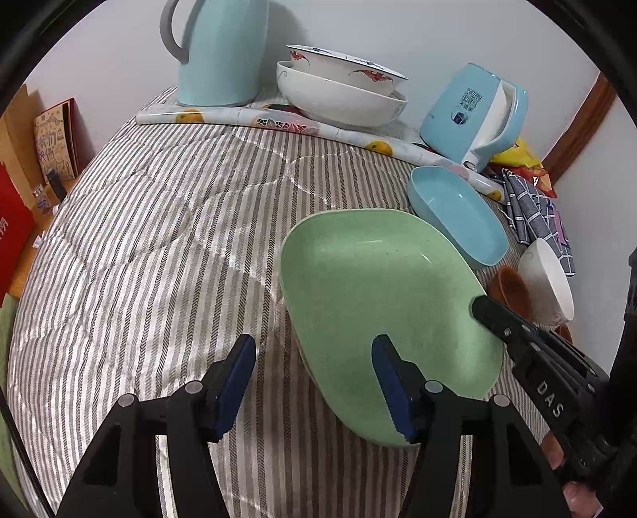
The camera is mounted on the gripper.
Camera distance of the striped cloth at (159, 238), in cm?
Approximately 16.0 centimeters.
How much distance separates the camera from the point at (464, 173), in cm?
Approximately 30.8 centimeters.
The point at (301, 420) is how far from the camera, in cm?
Approximately 12.8 centimeters.
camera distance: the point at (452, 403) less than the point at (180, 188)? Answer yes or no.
Yes.
